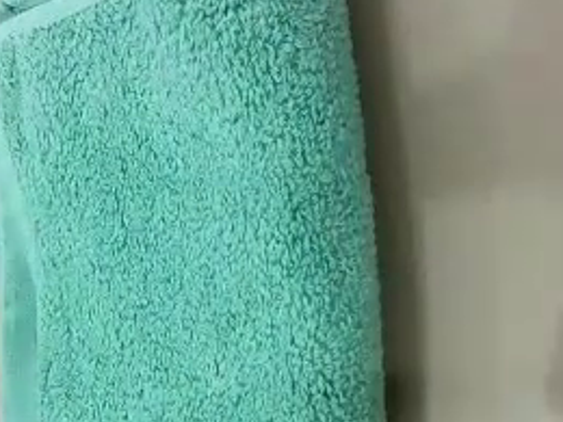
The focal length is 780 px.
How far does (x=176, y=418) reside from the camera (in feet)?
0.722

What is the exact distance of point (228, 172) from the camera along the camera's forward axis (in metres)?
0.183

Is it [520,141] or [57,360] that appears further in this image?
[57,360]

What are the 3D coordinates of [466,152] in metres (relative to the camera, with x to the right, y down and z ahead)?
(0.040, -0.013, 0.168)

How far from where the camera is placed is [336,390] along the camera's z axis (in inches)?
7.13

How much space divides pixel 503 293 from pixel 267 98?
0.220ft

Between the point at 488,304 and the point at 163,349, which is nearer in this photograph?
the point at 488,304

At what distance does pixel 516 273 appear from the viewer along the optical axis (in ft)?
0.546

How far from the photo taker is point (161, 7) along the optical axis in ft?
0.590

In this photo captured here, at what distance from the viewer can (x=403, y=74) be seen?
0.174 metres

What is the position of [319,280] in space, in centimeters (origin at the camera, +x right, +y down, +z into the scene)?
(0.9, 1.5, 17.6)

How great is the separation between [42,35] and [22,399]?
0.134 meters

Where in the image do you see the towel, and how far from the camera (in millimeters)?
(185, 223), 205 millimeters

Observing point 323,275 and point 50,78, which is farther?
point 50,78

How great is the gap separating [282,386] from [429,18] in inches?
3.65

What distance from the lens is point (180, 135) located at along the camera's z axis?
0.194 metres

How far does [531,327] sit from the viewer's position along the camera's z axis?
0.167 metres

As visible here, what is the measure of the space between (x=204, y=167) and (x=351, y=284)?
0.150ft
